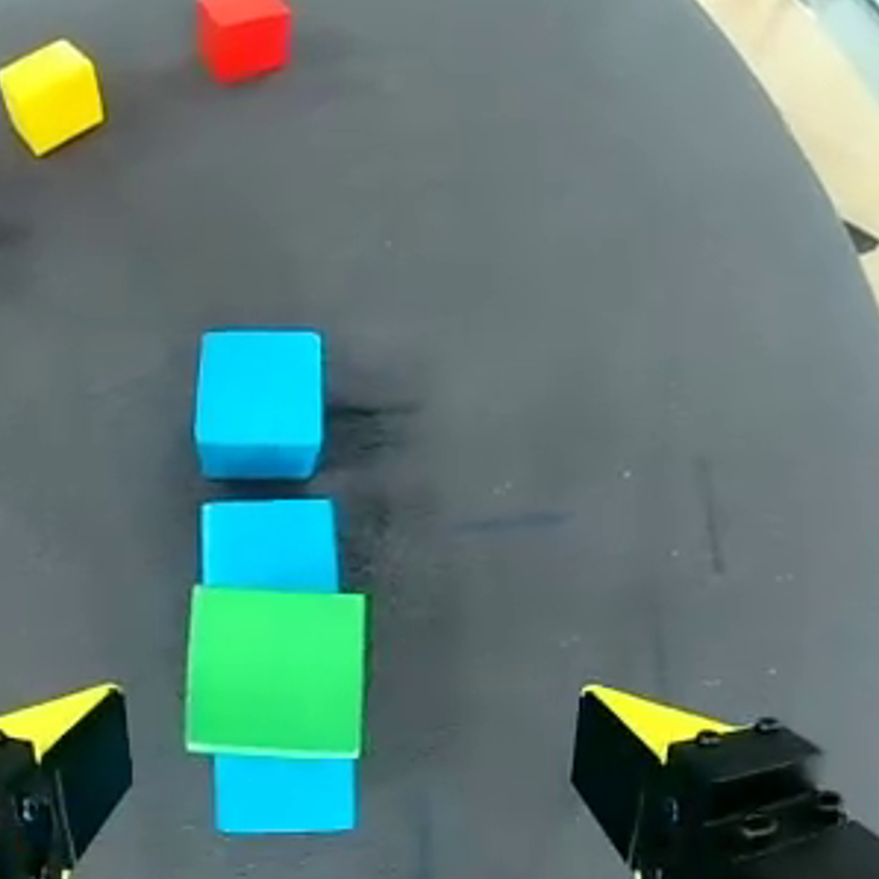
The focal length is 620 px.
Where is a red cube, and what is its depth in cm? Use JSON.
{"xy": [242, 16], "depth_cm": 19.0}
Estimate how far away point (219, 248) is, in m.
0.190
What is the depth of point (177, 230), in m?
0.189
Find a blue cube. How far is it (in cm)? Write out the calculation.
Position in the image: (260, 380)
Edges: (198, 404), (321, 404)
Apparent size = 321 − 198 = 123 px
Real size ≈ 3.0 cm
Depth = focal length × real size / apparent size = 620 × 3.0 / 123 = 15.1 cm
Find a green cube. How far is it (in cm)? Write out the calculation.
Position in the image: (274, 659)
Edges: (190, 669), (364, 678)
Apparent size = √((364 − 190)² + (678 − 669)²) = 174 px
Real size ≈ 3.0 cm
Depth = focal length × real size / apparent size = 620 × 3.0 / 174 = 10.7 cm
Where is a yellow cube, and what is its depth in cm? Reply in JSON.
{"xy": [51, 86], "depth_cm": 16.9}
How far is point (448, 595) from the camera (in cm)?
17.0
